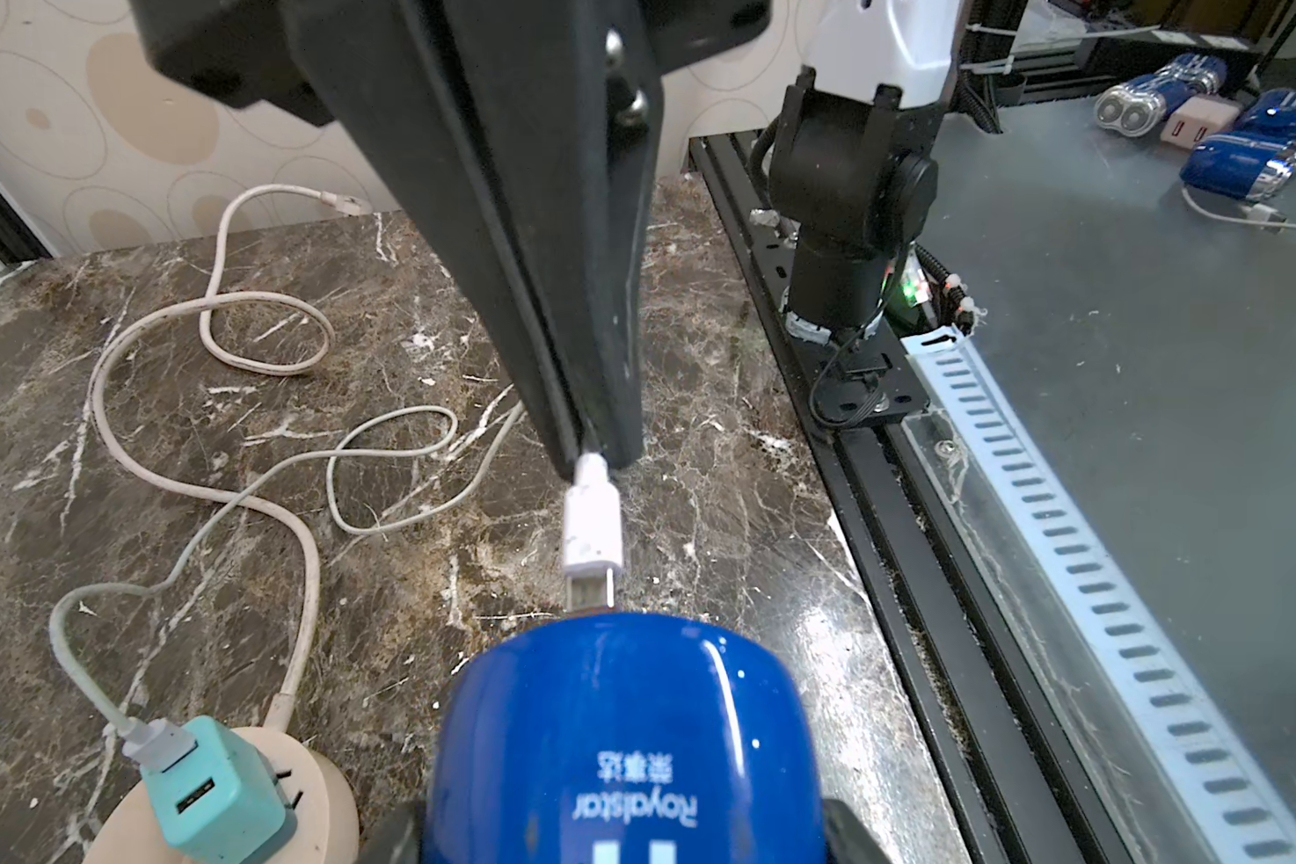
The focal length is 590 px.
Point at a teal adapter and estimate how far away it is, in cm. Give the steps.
Pixel: (219, 803)
Endpoints: (177, 760), (261, 846)
Span in the image = √((261 − 177)² + (846 − 760)²) = 120 px
True span ≈ 4.2 cm
Depth = focal length × true span ÷ span in the image = 590 × 4.2 ÷ 120 = 20.6 cm
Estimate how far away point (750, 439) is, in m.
0.382
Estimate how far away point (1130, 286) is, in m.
0.434
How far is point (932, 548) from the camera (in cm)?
33.5
